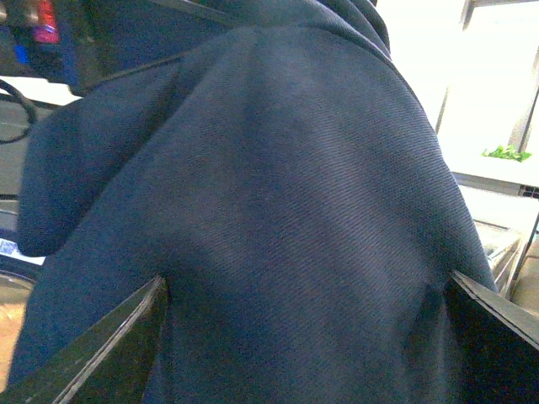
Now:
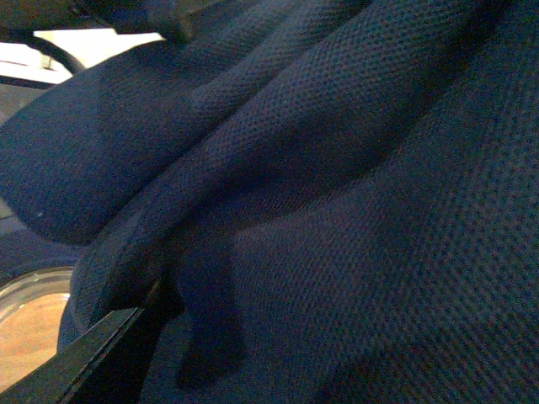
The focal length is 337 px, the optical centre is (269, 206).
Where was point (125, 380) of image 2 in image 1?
on the gripper
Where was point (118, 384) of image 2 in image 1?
on the gripper
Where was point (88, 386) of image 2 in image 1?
on the gripper
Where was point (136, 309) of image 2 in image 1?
on the gripper
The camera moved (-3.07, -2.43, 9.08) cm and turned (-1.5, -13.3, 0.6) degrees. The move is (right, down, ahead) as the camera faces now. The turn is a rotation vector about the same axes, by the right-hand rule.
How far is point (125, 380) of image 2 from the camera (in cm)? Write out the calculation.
Match in image 1: it moves with the camera, so can't triangulate
Estimated depth ≈ 6.8 cm
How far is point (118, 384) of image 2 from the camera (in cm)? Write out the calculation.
Match in image 1: it moves with the camera, so can't triangulate
Estimated depth ≈ 6.6 cm
